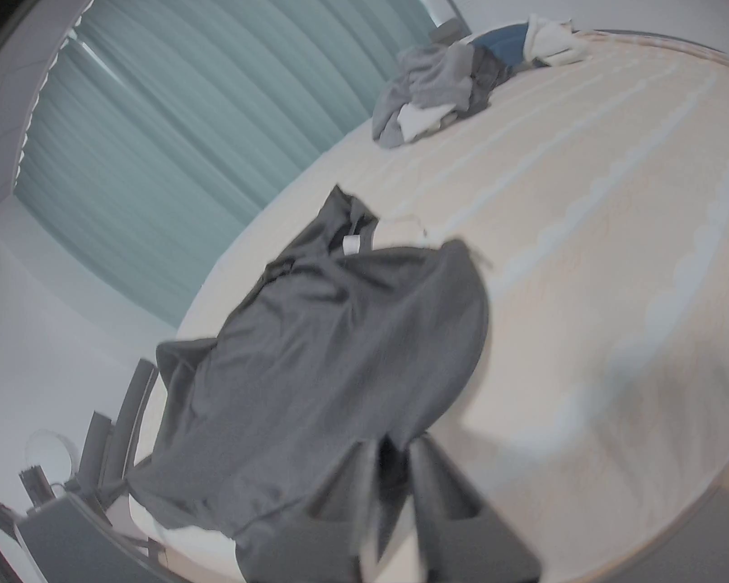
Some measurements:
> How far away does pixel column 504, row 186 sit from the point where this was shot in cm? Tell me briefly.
16.1 centimeters from the camera.
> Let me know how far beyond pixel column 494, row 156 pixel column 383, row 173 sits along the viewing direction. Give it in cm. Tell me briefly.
Roughly 14.2 centimeters farther from the camera.
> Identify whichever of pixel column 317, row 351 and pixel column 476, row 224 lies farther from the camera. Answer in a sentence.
The more distant is pixel column 317, row 351.
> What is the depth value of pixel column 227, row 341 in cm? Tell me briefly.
Estimated at 33.8 centimeters.
